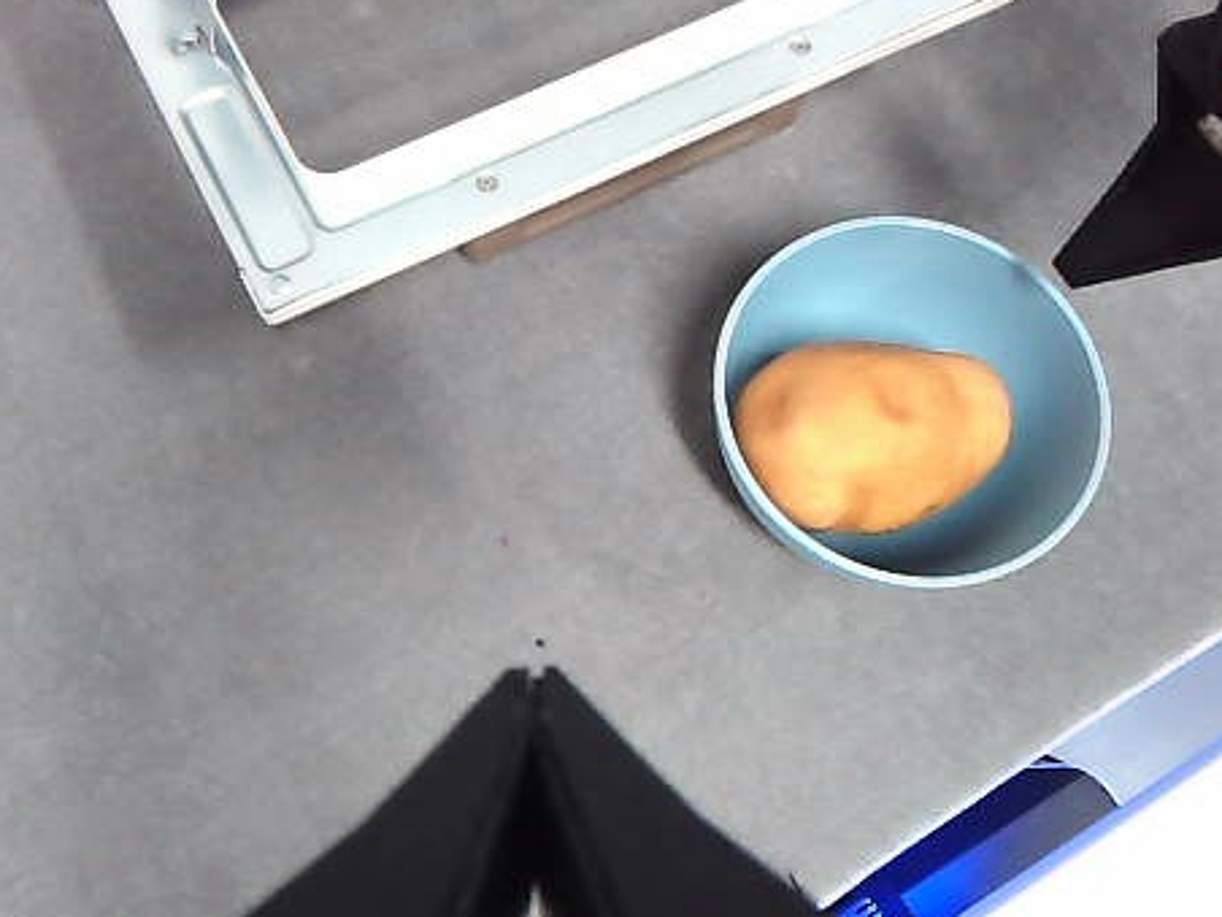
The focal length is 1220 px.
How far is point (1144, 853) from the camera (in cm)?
40.5
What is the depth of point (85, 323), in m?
0.430
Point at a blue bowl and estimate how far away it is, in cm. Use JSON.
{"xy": [909, 282], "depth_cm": 40.9}
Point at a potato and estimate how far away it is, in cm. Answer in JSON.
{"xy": [863, 434], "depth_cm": 36.0}
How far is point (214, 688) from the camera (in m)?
0.391
